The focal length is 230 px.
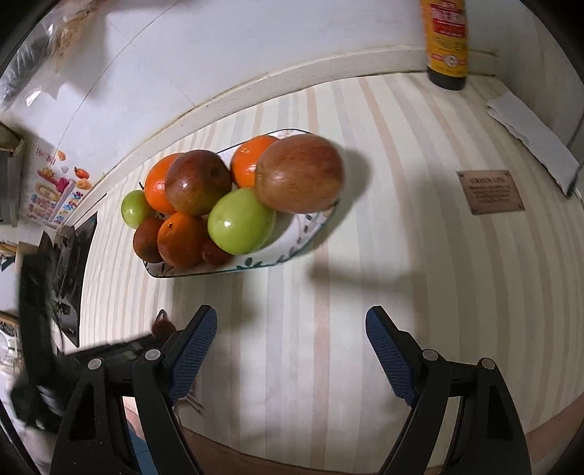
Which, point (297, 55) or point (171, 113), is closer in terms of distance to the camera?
point (297, 55)

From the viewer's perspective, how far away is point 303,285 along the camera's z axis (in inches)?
7.53

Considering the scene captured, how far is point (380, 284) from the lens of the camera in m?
0.167

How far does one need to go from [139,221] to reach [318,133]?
24.5cm

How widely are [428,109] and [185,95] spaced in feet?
1.215

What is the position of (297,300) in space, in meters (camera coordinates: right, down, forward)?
(0.006, 0.044, 0.189)

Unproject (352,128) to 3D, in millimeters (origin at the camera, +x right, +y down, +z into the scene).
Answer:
(71, -137, 226)

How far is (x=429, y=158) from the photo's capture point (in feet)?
0.592

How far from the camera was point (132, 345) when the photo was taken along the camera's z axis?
0.456 ft

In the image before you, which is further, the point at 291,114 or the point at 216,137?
the point at 216,137

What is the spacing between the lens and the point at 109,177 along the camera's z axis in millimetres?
439

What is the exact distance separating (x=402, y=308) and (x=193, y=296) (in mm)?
211

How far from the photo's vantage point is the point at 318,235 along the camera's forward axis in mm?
201

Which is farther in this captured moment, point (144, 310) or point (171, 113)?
point (171, 113)

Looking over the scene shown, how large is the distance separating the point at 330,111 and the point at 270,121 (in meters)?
0.086

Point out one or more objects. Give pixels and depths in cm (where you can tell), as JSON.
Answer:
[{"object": "bottle", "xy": [447, 44]}, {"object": "plate", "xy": [306, 234], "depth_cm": 18.3}]

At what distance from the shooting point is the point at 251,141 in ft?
0.643

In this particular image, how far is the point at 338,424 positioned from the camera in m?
0.140
